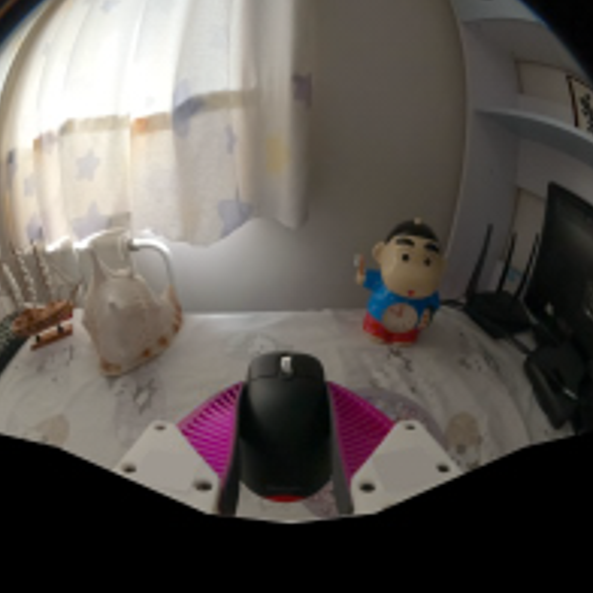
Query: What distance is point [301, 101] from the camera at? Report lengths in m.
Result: 0.426 meters
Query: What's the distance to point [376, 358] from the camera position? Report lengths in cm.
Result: 44.5 centimeters
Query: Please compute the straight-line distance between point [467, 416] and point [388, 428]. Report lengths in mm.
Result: 359 millimeters
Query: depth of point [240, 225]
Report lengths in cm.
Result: 61.4 centimeters
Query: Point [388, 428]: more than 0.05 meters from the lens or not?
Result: Yep
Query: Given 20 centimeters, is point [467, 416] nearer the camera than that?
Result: Nope
